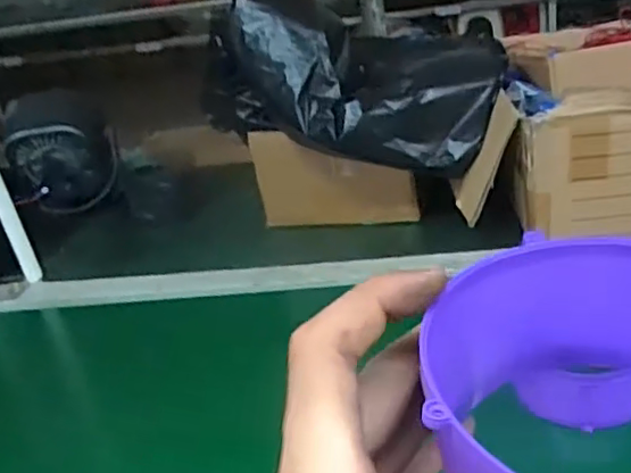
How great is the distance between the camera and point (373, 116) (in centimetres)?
77.0

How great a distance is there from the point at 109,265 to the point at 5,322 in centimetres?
15.1

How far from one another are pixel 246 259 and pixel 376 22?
1.64 meters

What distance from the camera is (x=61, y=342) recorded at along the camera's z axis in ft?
3.16

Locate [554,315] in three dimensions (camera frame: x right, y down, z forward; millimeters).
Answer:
(79, 26, 219)

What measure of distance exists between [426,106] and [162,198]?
473 millimetres

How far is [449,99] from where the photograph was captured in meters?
0.79

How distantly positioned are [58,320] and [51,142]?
27.0 cm

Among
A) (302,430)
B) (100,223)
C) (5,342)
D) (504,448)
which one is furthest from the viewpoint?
(100,223)

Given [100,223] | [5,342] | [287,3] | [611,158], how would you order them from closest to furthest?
[611,158], [287,3], [5,342], [100,223]

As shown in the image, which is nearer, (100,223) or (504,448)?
(504,448)

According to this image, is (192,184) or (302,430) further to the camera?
(192,184)

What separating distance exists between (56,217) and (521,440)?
767mm

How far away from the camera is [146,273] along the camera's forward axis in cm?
95.3

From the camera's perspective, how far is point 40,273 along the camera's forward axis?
958 mm

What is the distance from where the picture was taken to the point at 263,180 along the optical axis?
0.94 metres

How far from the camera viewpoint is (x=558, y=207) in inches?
29.97

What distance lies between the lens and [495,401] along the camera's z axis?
567mm

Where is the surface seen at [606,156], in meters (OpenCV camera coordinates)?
(0.321, -0.089, 0.728)

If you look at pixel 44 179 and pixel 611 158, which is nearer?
pixel 611 158

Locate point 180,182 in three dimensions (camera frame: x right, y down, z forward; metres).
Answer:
(-0.199, -0.081, 1.066)

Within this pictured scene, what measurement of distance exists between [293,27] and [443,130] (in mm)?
208

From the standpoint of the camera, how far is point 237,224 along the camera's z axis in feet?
3.22
